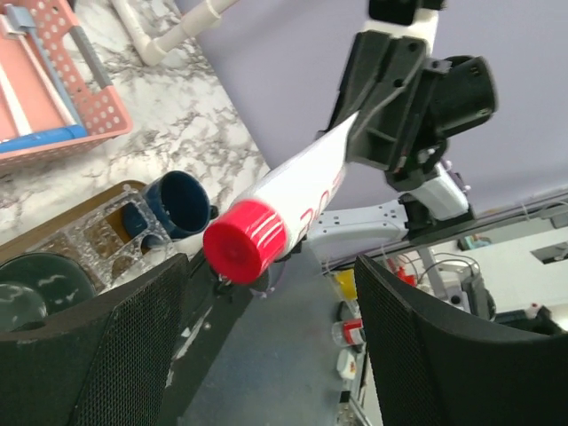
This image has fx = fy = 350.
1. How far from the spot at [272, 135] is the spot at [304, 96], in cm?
approximately 13.1cm
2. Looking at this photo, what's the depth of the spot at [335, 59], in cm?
approximately 77.6cm
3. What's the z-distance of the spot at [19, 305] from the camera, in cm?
approximately 33.3cm
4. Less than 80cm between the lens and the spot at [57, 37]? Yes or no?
yes
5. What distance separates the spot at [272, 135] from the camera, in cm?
approximately 90.3cm
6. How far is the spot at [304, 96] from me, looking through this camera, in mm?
approximately 834mm
